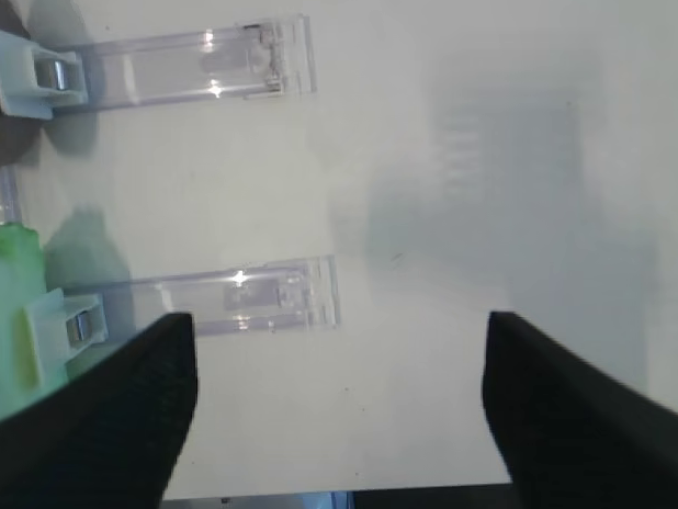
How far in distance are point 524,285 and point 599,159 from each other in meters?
0.075

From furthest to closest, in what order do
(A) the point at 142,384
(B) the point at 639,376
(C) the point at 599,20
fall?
(B) the point at 639,376, (C) the point at 599,20, (A) the point at 142,384

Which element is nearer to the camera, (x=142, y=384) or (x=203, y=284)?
(x=142, y=384)

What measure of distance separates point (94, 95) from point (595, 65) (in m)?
0.258

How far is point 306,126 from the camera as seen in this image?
0.917 ft

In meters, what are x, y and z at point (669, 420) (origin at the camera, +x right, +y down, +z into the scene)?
(0.046, 0.023, 0.076)

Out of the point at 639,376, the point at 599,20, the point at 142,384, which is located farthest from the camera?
the point at 639,376

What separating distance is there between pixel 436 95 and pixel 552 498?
0.221 metres

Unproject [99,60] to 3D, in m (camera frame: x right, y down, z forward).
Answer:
(-0.125, -0.101, 0.279)

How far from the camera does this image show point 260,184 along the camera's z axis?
28.6 centimetres

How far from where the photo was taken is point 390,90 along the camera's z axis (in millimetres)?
275

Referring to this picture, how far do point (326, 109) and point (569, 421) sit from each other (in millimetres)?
223

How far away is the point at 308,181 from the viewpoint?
0.932ft

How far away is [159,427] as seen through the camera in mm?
102

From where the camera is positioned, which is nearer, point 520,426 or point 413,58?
point 520,426

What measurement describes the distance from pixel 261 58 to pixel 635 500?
25.8 centimetres

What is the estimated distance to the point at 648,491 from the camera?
0.062 meters

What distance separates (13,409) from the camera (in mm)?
247

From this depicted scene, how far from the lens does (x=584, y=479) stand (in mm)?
79

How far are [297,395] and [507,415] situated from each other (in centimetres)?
20.9

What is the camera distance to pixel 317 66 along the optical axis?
0.274 meters

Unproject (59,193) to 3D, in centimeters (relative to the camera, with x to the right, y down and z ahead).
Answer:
(-15.1, -3.3, 29.1)

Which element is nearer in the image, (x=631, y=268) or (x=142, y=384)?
(x=142, y=384)
